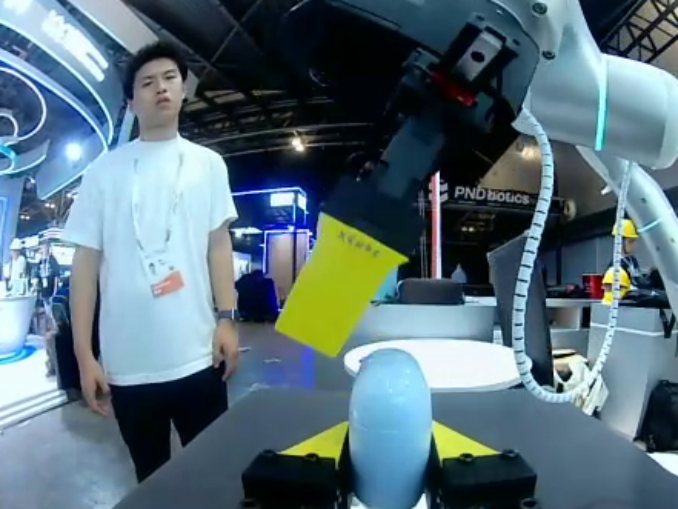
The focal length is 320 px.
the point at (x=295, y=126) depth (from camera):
5.7 meters
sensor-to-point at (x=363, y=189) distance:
0.1 meters
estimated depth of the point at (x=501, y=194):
4.9 meters
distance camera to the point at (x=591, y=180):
4.2 meters
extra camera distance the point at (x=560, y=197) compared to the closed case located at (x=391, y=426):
5.0 meters
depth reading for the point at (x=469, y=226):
5.5 meters
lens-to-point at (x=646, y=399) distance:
1.1 meters
